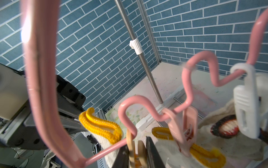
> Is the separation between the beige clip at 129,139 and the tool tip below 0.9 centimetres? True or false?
False
